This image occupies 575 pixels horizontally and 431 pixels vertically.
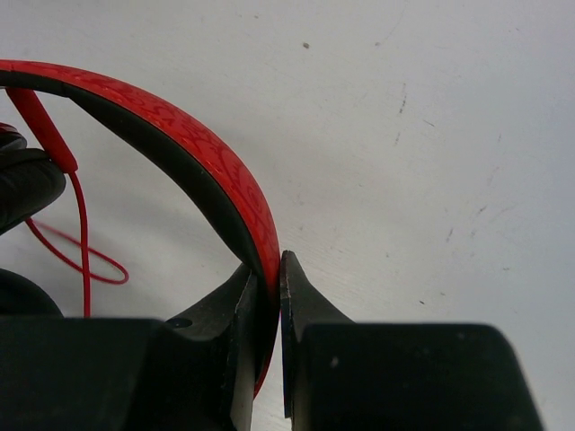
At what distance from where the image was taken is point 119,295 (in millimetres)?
286

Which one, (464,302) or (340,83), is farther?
(340,83)

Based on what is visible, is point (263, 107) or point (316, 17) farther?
point (316, 17)

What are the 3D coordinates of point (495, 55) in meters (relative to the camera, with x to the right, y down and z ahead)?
(0.220, -0.176, 0.369)

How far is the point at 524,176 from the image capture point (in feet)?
1.145

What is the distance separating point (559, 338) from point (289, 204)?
0.923ft

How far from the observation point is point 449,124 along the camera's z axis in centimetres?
34.8

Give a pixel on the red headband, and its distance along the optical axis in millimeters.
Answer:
[193, 148], 103 millimeters

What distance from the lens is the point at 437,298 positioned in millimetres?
318

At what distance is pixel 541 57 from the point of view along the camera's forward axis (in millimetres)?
375

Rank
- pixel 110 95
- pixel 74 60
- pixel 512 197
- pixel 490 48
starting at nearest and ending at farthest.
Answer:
pixel 110 95, pixel 74 60, pixel 512 197, pixel 490 48

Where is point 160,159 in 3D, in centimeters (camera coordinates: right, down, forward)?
(-3.9, -1.9, 10.8)

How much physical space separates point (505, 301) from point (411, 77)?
0.235m

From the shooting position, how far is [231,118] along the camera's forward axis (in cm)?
32.2

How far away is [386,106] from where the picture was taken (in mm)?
343

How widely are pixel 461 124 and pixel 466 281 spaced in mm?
155

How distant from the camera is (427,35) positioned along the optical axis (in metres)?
0.362

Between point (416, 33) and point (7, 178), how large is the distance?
0.378m
